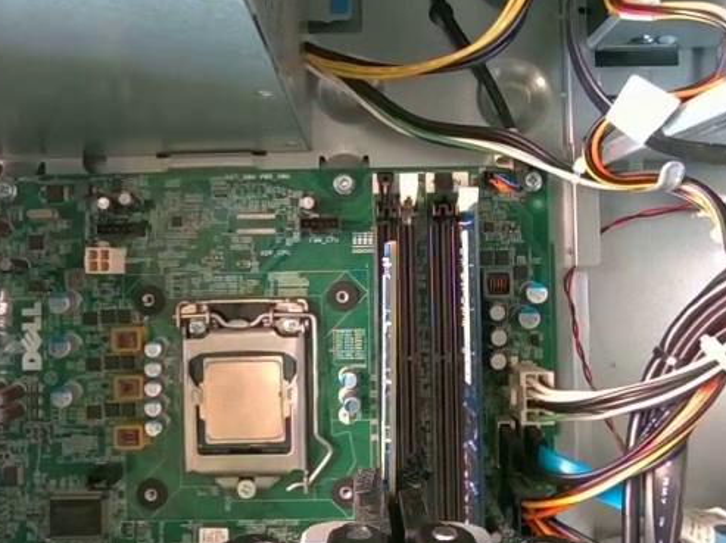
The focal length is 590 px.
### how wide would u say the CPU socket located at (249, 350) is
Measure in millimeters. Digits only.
48

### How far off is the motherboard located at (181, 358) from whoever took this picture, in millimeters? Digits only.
225

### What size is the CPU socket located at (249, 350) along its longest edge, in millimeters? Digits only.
68

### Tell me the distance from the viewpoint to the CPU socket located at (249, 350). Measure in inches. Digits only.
8.8

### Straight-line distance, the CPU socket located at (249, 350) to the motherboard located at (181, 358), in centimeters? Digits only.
2.7

